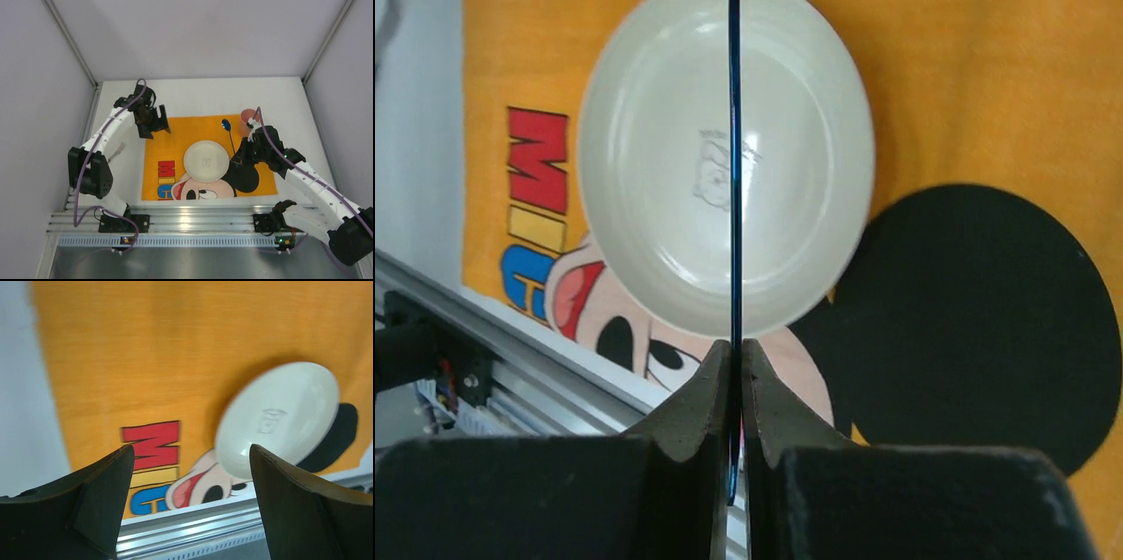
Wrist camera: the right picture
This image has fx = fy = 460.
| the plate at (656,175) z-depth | 30.0 centimeters |
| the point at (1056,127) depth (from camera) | 19.1 centimeters |
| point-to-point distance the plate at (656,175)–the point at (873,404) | 19.6 centimeters |
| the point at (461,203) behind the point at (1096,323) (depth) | 23.3 centimeters |
